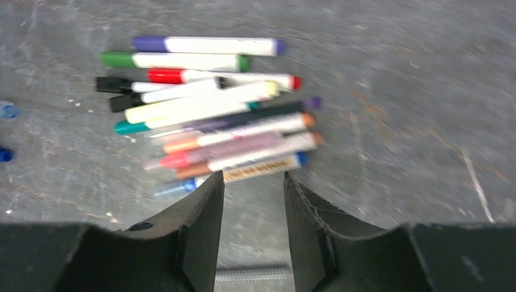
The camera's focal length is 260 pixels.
> Side offset from my fingertips to the purple cap located at (x=147, y=44), in mm?
87 millimeters left
> Side offset from my fingertips to the red cap located at (x=160, y=75), in mm?
76 millimeters left
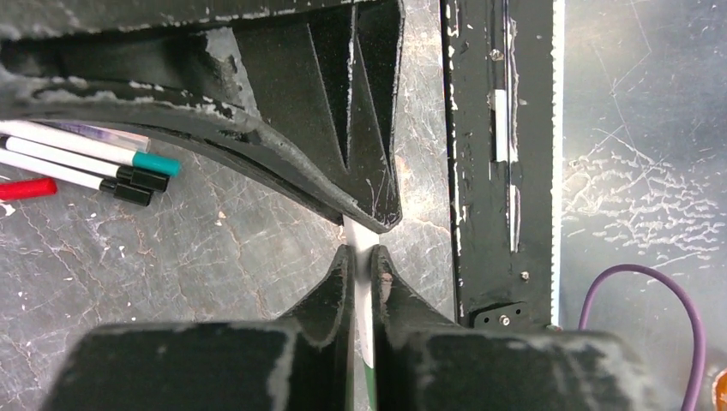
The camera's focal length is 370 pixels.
> Side offset from my fingertips to the red pen cap located at (x=19, y=190), in mm?
241 millimeters left
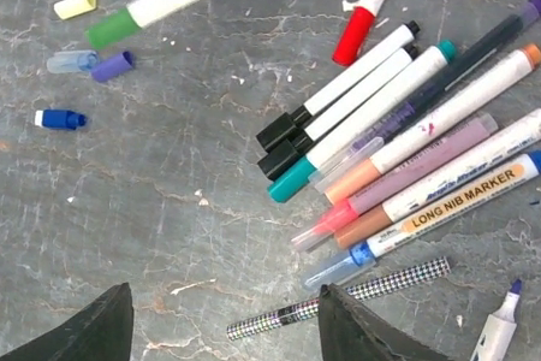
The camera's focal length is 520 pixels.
> Side offset from my fingertips to the purple plastic cap located at (x=118, y=63), in mm?
75 millimeters left
